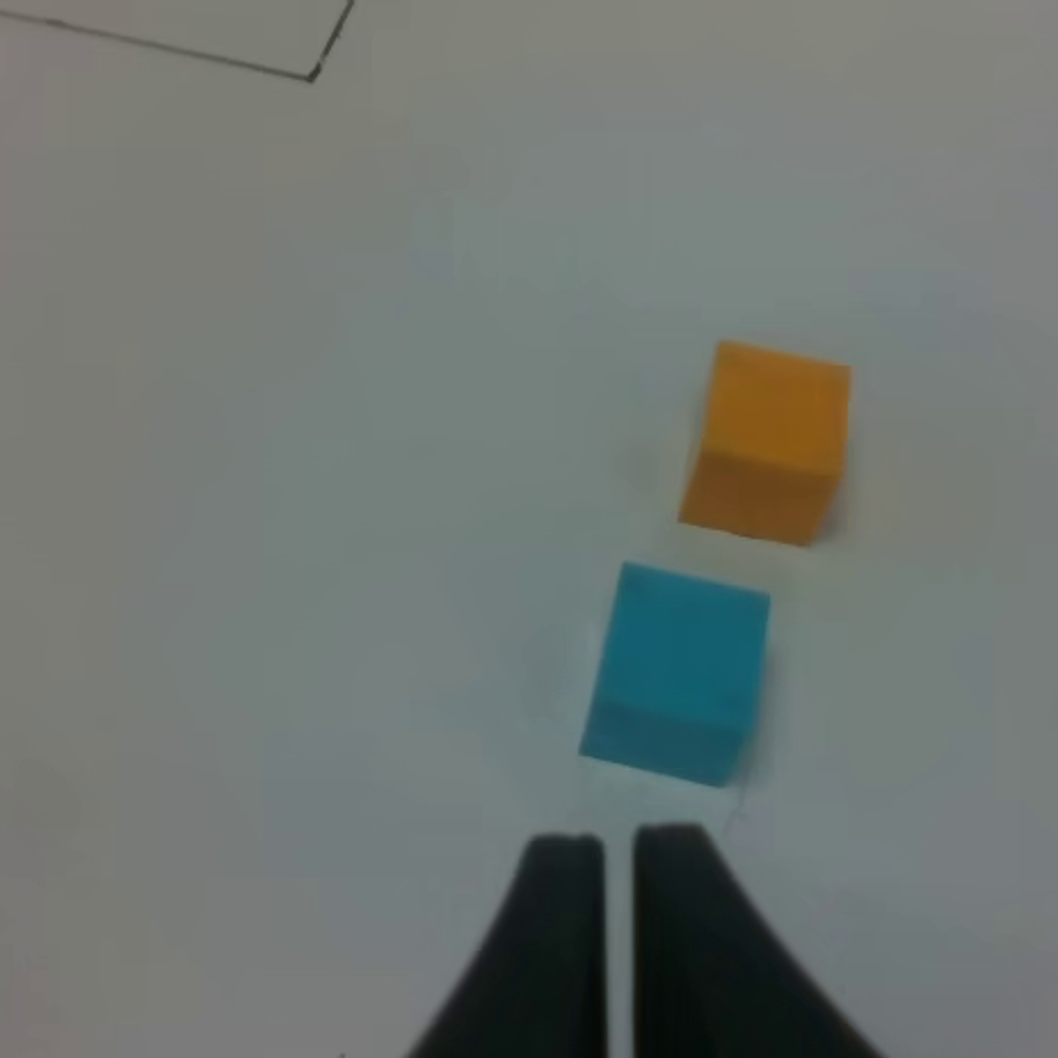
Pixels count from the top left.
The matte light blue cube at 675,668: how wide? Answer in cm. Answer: about 4.1 cm
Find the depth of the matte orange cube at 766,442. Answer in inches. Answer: about 15.1 in
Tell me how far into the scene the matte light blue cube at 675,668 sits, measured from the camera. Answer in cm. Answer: about 34.7 cm
